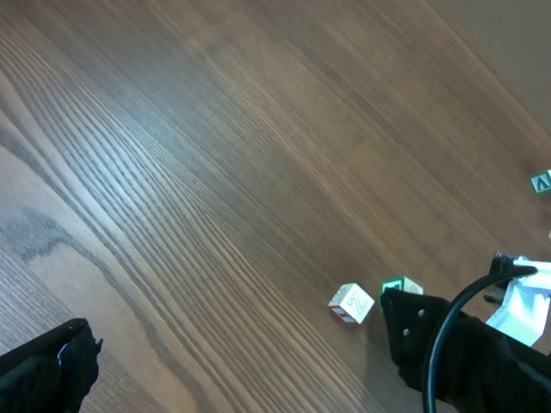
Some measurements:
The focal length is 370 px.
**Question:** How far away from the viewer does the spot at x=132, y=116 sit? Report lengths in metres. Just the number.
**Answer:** 0.392

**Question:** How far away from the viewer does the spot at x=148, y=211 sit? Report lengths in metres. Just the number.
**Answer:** 0.371

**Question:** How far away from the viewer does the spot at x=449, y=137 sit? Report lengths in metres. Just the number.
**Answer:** 0.524

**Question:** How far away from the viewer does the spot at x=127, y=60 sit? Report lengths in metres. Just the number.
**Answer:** 0.408

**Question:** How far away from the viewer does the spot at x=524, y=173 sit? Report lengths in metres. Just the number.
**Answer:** 0.549

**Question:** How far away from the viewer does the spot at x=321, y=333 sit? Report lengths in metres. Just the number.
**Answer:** 0.392

